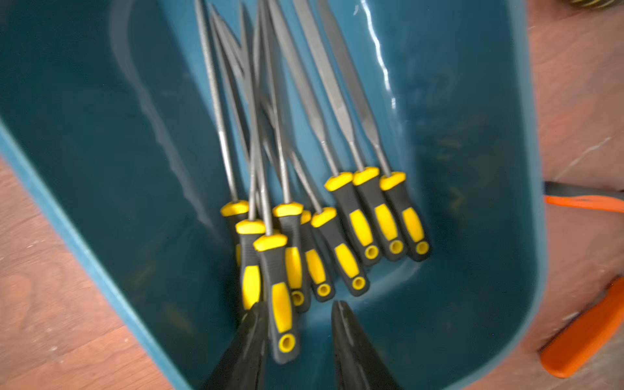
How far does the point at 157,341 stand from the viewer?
7.8 centimetres

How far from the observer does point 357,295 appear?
14.4 centimetres

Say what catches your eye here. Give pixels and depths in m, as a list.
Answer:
- blue storage box [84,118]: 0.077 m

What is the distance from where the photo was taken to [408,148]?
0.140 metres

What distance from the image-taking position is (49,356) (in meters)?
0.145

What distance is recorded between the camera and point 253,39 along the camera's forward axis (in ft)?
0.375

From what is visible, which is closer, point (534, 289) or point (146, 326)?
point (146, 326)

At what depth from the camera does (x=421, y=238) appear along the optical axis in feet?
0.471

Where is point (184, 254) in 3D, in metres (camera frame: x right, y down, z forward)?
(-0.057, 0.028, 0.105)

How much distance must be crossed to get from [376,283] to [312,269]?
0.057 metres

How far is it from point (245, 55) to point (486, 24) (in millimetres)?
105

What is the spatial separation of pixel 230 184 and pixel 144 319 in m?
0.070

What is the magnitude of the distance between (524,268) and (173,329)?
158mm

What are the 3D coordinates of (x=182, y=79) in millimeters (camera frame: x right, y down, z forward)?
(-64, -55, 115)

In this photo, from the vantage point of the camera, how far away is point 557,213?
6.94 inches

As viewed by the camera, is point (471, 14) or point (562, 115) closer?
point (471, 14)

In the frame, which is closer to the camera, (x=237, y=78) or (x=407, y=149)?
(x=237, y=78)

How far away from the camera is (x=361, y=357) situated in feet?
0.219
